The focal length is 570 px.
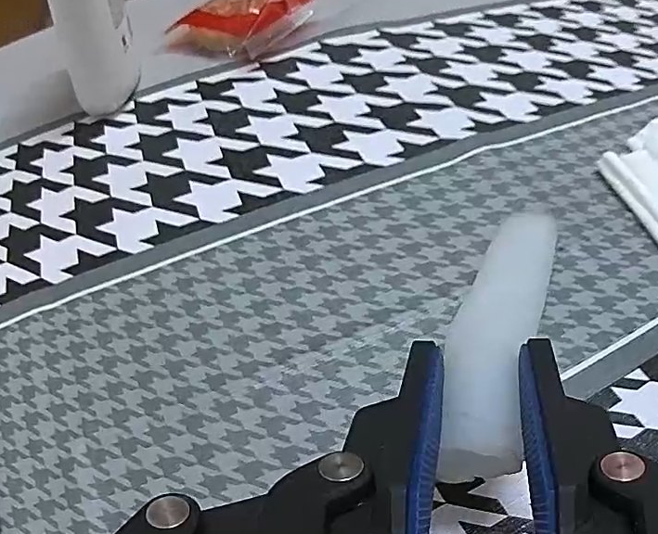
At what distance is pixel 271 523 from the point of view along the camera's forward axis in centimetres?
7.0

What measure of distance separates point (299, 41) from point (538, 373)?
26.9cm

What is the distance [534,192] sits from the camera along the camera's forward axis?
0.21m

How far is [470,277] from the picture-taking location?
0.19 meters

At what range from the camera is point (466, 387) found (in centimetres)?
11.9

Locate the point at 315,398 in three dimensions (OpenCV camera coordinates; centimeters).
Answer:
(-0.5, 3.9, 16.8)

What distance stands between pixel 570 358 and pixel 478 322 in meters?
0.05

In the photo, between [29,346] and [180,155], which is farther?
[180,155]

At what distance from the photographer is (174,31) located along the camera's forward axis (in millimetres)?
343

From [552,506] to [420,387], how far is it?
0.04 metres

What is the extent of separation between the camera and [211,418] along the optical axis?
0.549 ft

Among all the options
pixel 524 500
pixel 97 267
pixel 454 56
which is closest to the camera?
pixel 524 500

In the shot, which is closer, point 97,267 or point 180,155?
point 97,267

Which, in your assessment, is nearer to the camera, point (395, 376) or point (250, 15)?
point (395, 376)

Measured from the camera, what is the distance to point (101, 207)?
237mm

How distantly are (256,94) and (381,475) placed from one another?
0.775 ft

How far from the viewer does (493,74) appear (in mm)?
275

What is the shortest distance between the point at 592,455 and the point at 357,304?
0.387 ft

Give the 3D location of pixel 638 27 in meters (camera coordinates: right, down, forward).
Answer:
(0.195, -0.156, 0.307)

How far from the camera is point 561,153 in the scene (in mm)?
229

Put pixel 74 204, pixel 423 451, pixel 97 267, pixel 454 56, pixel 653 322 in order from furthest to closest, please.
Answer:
1. pixel 454 56
2. pixel 74 204
3. pixel 97 267
4. pixel 653 322
5. pixel 423 451

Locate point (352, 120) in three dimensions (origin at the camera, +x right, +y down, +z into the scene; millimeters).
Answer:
(10, -67, 258)

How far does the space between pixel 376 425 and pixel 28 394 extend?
0.476 feet
